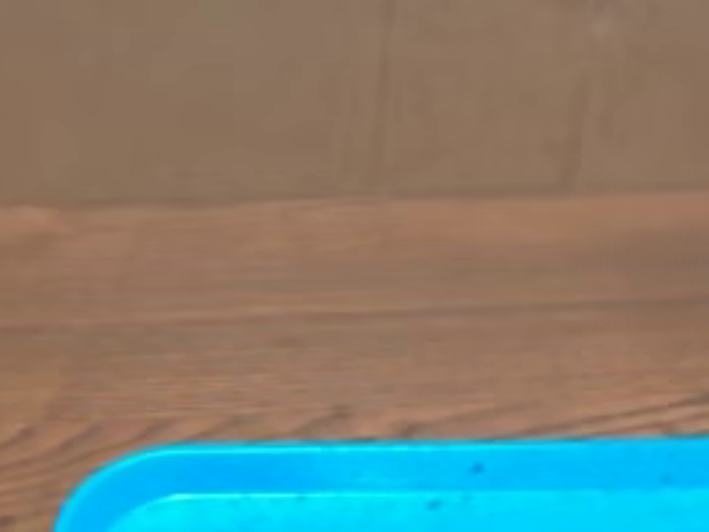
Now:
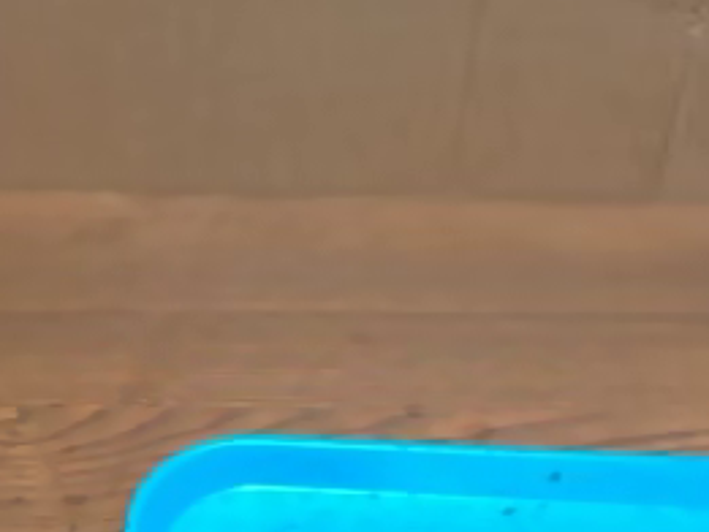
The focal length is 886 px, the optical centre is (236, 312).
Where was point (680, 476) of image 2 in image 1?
[597, 460]
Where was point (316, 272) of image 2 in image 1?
[241, 278]
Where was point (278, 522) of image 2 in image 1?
[207, 530]
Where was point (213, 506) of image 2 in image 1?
[141, 518]
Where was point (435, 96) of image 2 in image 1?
[352, 98]
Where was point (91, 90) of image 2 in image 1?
[8, 106]
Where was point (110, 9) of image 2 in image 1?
[22, 24]
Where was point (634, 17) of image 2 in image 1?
[539, 15]
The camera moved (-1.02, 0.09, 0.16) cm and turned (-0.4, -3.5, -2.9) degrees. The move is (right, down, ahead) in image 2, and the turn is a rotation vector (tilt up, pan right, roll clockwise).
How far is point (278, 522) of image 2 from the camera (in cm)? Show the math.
In image 1: (207, 530)
Lens distortion: small
With the camera's turn undone = (207, 530) rotated by (0.4, 3.5, 2.9) degrees = (250, 523)
Parallax in x = 250 - 278 = -28 px
Pixels from centre = 250 - 236 = 14 px
Depth = (focal length × move right - pixels from centre × move ahead) / parallax = (886 × (-1.02) - 14 × 0.16) / (-28) = (-903.72 - 2.24) / (-28) = -905.96 / (-28) = 32.4 cm
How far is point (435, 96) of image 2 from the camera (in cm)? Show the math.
In image 1: (352, 98)
Lens distortion: small
With the camera's turn undone = (352, 98) rotated by (0.4, 3.5, 2.9) degrees = (419, 97)
Parallax in x = 419 - 435 = -16 px
Pixels from centre = 419 - 236 = 183 px
Depth = (focal length × move right - pixels from centre × move ahead) / parallax = (886 × (-1.02) - 183 × 0.16) / (-16) = (-903.72 - 29.28) / (-16) = -933 / (-16) = 58.3 cm
